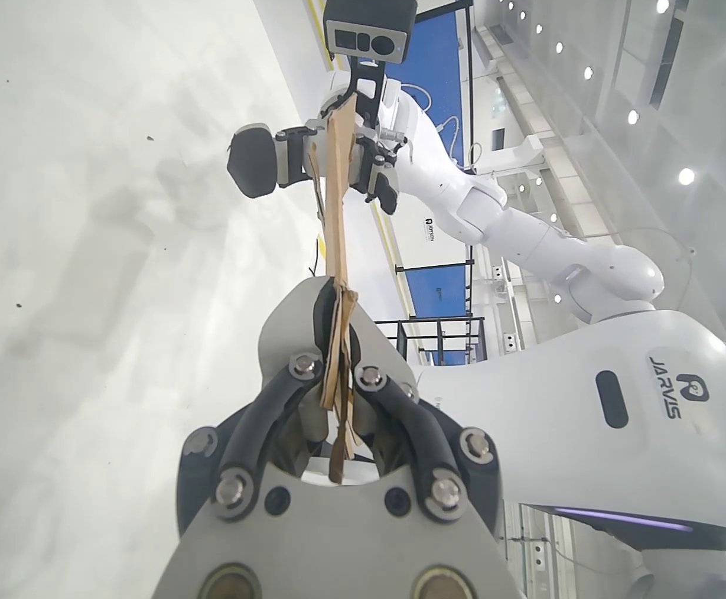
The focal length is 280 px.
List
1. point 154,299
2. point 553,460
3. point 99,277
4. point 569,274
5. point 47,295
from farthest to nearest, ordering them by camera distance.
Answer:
point 569,274 > point 553,460 > point 154,299 > point 99,277 > point 47,295

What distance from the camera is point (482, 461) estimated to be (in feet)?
0.229

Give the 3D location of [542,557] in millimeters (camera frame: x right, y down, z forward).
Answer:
(2663, 3795, 3967)

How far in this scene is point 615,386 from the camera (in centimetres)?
34.1

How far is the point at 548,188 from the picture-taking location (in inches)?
208.43

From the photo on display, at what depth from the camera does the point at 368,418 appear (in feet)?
0.286

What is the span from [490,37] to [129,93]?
24.833 feet

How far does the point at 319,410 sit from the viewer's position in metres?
0.090

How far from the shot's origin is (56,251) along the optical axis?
6.75 inches

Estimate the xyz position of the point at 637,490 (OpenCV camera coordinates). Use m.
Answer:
(0.296, 0.205, 0.291)

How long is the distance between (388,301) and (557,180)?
12.661 feet

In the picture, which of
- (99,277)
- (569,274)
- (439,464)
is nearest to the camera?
(439,464)

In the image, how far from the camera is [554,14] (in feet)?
14.841

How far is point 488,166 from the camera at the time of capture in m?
5.421

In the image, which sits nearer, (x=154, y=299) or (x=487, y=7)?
(x=154, y=299)

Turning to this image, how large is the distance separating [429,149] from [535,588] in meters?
6.158

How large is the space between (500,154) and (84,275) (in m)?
6.471

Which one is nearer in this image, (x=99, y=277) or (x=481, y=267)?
(x=99, y=277)

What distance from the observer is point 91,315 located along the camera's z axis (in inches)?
7.57

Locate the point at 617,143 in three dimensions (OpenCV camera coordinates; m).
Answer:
(3.830, -2.335, 4.226)

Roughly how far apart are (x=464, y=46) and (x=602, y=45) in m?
3.573

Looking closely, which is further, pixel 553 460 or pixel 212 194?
pixel 553 460

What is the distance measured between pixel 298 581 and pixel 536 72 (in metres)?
7.528
